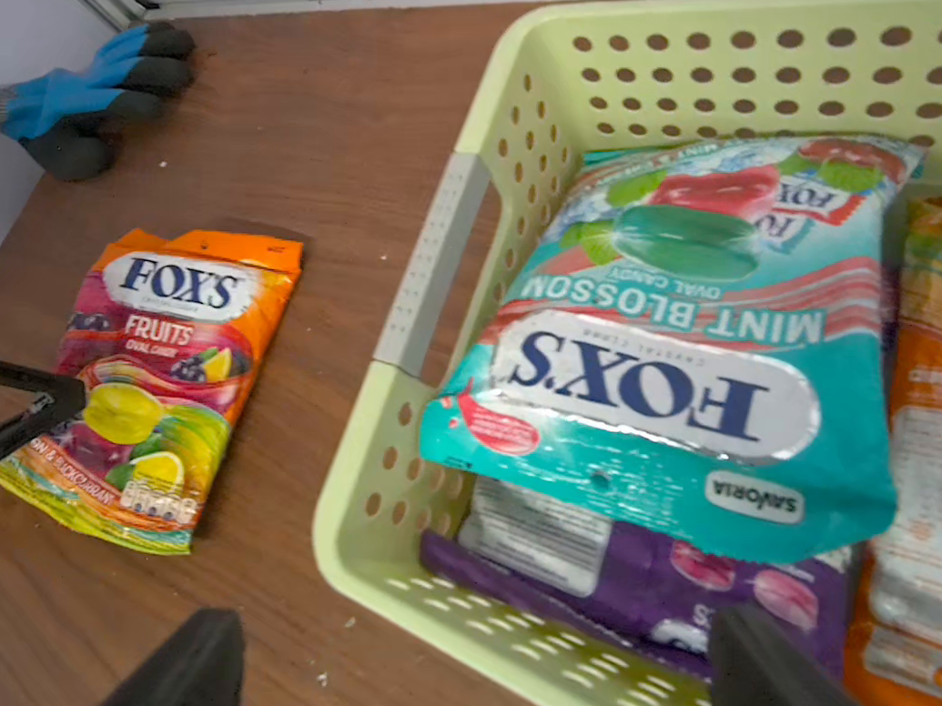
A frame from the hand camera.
pre-approach end effector alignment for the basket at (531, 126) (cm; count right and down as positive) = [3.7, -3.2]
forward end effector travel left to the basket at (531, 126) (cm) = 20.1
